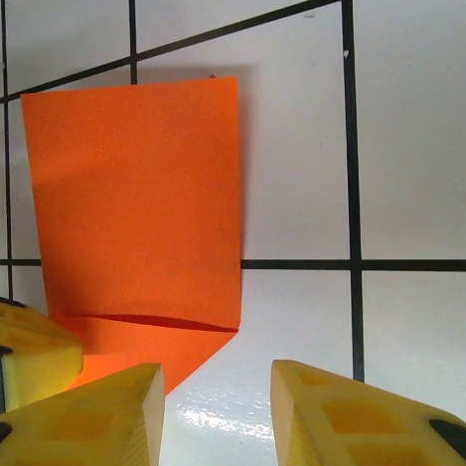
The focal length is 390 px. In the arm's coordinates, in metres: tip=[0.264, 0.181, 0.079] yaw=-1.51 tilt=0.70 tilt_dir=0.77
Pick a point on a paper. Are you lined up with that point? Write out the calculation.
Paper: at (138, 204)
Going straight down, the gripper lands at: (301, 331)
Gap right in the picture: about -0.071 m
Gap up in the picture: about 0.054 m
Picture right, in the arm's axes = (cos(yaw), sin(yaw)) = (cos(-1.51), sin(-1.51)) = (0.061, -0.998)
Picture up, in the arm's axes = (-sin(yaw), cos(yaw)) = (0.998, 0.061)
Move = gap right * picture right + gap up * picture up = -0.071 * (0.061, -0.998) + 0.054 * (0.998, 0.061) = (0.050, 0.074) m
Target = tip + move = (0.264, 0.181) + (0.050, 0.074) = (0.314, 0.255) m
Distance to move = sqrt(0.050^2 + 0.074^2) = 0.089 m
Lined up (within 0.02 m)? 0.089 >= 0.02, so no
